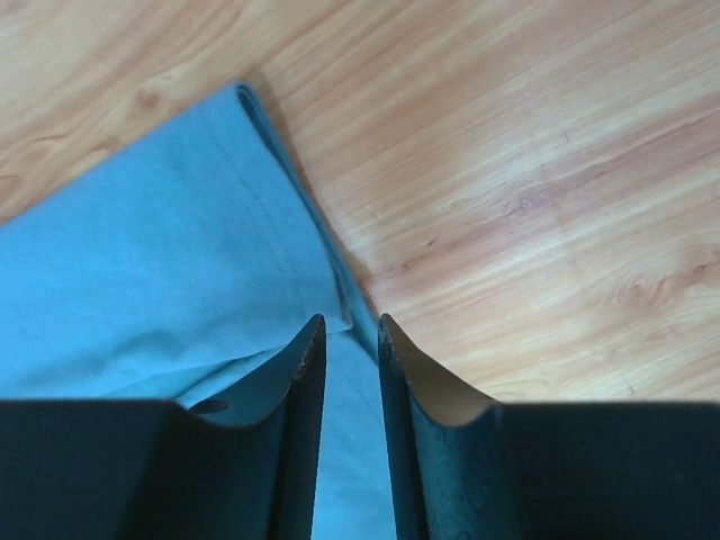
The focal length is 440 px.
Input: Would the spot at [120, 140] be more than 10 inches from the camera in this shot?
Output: nope
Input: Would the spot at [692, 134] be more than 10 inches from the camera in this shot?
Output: nope
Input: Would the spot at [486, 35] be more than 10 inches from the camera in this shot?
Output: nope
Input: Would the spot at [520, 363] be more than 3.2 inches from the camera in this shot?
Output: yep
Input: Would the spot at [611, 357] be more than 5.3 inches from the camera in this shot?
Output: yep
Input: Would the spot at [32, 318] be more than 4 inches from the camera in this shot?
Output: yep
